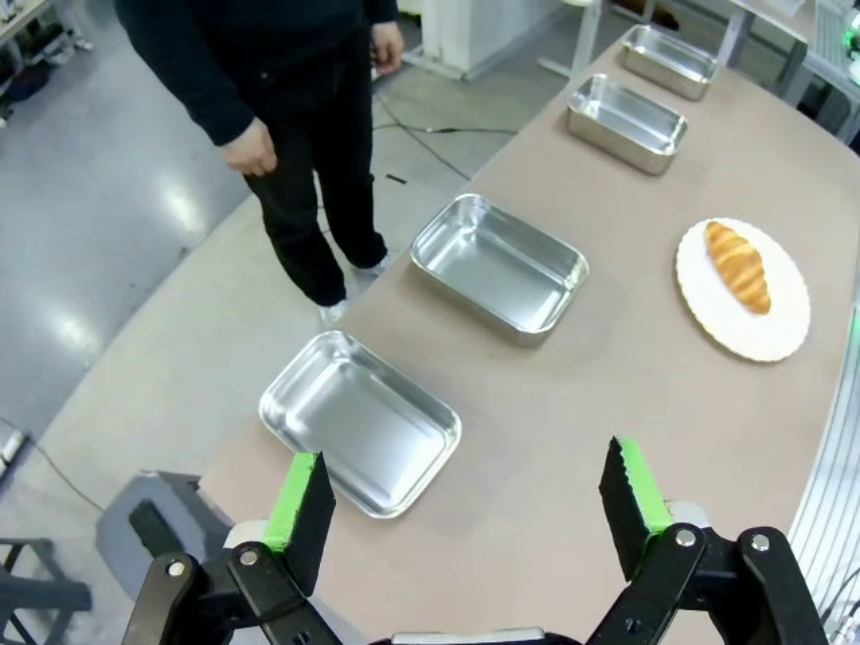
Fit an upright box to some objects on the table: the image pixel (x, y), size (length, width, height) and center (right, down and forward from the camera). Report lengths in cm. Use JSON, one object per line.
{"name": "metal tray", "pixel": [382, 438], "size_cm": [18.3, 13.2, 4.8], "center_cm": [-7.3, 10.4, 49.3]}
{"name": "metal tray", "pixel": [516, 276], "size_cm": [18.5, 13.9, 5.4], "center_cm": [7.6, -6.2, 56.7]}

